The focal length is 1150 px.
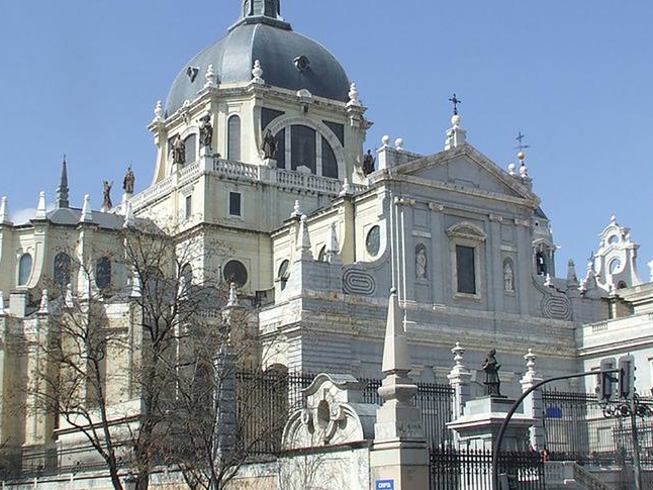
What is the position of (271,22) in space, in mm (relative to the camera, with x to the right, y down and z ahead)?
(-3644, -14694, 76095)

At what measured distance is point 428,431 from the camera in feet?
111

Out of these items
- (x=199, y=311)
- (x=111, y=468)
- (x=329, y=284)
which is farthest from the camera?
(x=329, y=284)

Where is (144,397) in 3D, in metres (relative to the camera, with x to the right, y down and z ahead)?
(-4.80, 4.01, 30.07)

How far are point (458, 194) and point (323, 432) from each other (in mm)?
34067

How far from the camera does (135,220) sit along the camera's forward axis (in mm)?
66198

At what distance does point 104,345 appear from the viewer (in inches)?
1255

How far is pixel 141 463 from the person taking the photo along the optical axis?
28815 millimetres

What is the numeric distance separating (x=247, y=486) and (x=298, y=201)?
126ft

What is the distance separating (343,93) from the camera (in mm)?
73387

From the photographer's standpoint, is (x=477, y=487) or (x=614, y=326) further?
(x=614, y=326)

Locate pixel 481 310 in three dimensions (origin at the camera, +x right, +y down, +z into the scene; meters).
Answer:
(7.82, 3.32, 57.97)

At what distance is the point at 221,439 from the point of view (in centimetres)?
2786

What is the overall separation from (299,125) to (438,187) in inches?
568

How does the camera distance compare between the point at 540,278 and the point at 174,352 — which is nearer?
the point at 174,352

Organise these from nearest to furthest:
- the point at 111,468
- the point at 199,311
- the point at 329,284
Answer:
the point at 111,468
the point at 199,311
the point at 329,284

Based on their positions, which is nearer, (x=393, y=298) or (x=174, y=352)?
(x=393, y=298)

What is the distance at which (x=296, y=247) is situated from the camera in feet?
201

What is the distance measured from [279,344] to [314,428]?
82.7 feet

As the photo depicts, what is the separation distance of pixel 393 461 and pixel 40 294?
46332mm

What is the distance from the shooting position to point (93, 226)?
67.2 m

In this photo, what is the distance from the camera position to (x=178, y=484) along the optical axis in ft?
103

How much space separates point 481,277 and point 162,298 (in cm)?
2977
